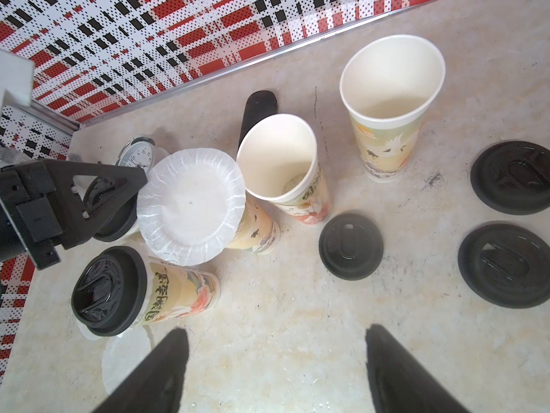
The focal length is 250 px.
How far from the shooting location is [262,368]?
0.358 metres

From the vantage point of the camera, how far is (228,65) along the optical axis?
621 millimetres

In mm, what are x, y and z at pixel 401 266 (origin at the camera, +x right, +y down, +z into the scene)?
(170, 76, 334)

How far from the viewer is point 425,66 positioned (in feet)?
0.759

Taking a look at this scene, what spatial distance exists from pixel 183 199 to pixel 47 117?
2.465ft

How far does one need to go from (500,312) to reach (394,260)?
11.9cm

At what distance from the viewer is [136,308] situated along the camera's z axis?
262 mm

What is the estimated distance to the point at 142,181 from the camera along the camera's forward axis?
0.258 meters

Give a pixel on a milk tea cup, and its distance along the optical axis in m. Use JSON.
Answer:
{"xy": [257, 227], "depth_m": 0.325}

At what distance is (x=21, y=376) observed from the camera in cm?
53.9

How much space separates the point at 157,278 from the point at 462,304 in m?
0.368

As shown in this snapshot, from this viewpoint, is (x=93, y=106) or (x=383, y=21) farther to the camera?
(x=93, y=106)

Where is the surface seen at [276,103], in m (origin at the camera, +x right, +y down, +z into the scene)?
(0.002, -0.183, 0.472)

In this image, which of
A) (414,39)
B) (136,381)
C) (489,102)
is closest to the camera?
(136,381)

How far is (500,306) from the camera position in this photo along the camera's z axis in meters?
0.285

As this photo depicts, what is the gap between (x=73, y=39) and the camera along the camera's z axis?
0.549m

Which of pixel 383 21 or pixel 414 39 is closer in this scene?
pixel 414 39

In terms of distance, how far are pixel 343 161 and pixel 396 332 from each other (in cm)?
24.1
